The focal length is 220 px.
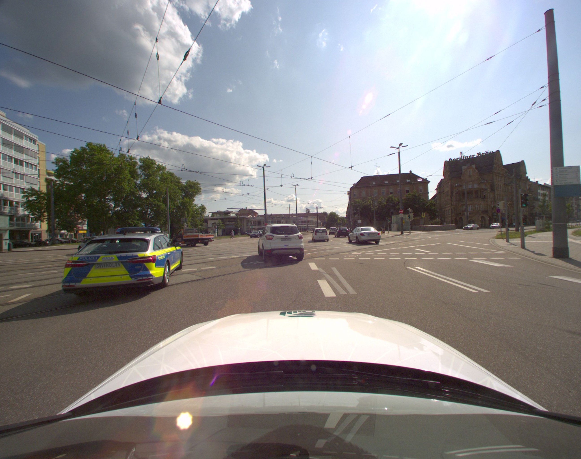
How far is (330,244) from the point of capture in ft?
62.6

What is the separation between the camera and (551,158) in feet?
30.4

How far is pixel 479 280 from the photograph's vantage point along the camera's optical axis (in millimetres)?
5965

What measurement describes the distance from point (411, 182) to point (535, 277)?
75.7m

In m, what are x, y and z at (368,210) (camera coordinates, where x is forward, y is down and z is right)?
(76.02, -6.11, 25.72)

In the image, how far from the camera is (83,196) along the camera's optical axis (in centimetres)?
4306

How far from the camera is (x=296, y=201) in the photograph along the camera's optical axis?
63.6 m

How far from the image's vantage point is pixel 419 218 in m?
72.3

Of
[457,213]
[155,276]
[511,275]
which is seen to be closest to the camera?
[155,276]

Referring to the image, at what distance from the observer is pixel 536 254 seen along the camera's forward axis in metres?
10.1

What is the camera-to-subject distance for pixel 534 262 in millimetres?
8423

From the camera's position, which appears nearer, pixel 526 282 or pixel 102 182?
pixel 526 282

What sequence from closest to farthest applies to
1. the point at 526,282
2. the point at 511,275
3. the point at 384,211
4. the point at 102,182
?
the point at 526,282
the point at 511,275
the point at 102,182
the point at 384,211

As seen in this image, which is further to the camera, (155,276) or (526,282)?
(526,282)

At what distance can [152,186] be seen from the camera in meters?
50.1

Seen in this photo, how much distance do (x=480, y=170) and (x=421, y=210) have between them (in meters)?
35.1

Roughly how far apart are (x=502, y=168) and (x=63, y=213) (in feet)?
407

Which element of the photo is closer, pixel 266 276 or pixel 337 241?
pixel 266 276

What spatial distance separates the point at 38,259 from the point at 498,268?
26527 millimetres

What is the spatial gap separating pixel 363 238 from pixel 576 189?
10437 millimetres

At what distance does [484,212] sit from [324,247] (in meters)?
77.2

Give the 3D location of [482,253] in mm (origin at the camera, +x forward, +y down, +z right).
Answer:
(11149, 1284, 9647)

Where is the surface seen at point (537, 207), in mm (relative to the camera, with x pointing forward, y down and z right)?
(33324, -3182, 37181)
